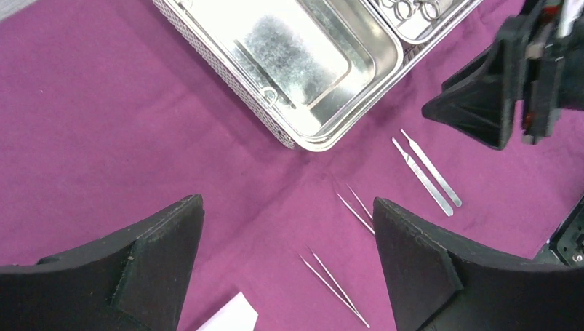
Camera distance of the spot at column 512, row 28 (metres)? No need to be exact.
0.19
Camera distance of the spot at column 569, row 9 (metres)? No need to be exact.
0.18
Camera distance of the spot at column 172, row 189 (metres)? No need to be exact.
0.32
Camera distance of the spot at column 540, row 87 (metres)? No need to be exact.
0.20
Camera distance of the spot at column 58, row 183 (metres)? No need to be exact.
0.29
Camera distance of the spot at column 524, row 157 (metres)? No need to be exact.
0.43
